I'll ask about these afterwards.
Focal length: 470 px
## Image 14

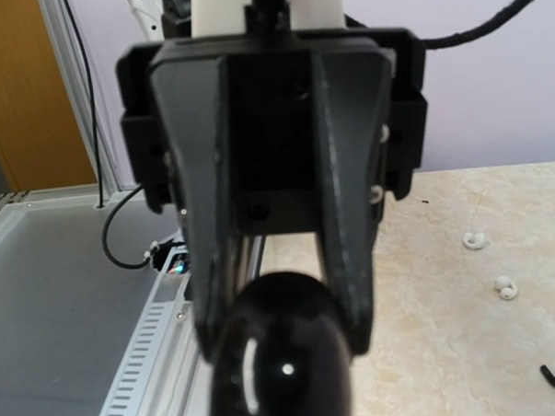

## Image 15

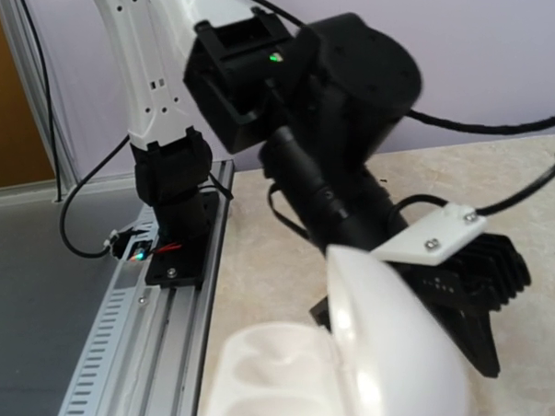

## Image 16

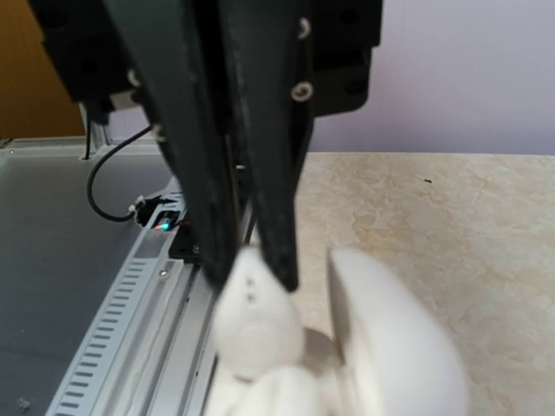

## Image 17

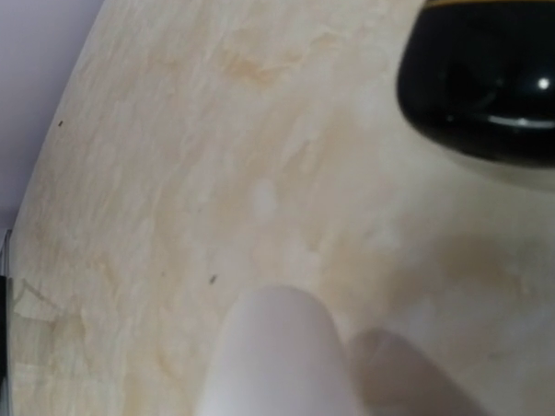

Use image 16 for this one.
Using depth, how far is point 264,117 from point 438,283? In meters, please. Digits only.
0.412
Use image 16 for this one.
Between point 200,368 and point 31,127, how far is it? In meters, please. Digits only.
1.340
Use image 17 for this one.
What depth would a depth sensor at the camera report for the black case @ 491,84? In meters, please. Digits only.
0.085
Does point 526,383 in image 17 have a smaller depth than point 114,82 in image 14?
Yes.
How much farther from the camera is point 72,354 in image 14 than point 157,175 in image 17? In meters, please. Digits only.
0.241
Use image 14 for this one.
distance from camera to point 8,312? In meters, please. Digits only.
0.570
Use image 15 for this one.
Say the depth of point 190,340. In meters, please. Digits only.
0.454
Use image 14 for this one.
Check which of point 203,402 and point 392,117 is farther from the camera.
point 203,402
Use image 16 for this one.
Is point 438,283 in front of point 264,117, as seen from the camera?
No.
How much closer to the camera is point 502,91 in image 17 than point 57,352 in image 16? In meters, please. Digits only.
0.316
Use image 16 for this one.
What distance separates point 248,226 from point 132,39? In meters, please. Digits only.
0.469
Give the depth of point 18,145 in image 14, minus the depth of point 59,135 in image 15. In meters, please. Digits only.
0.728
